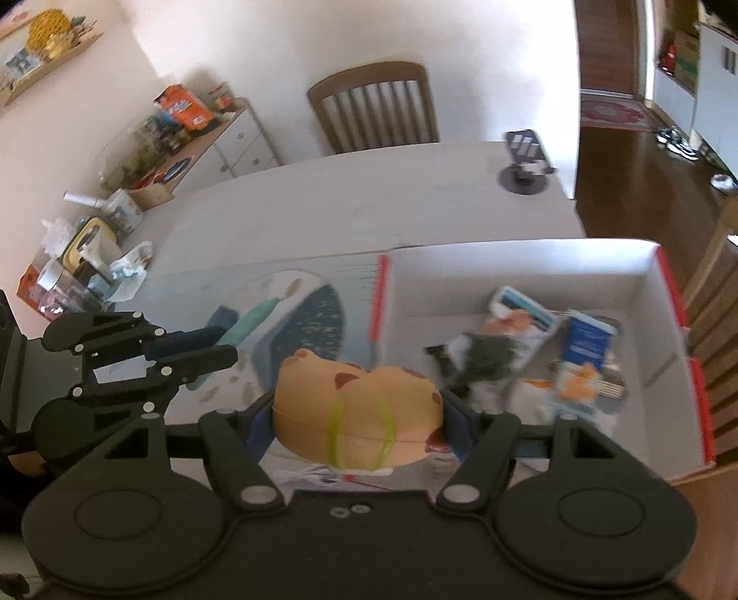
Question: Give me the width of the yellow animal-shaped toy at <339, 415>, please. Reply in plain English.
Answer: About 33 mm.

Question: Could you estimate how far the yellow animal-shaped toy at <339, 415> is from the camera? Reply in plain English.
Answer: 101 mm.

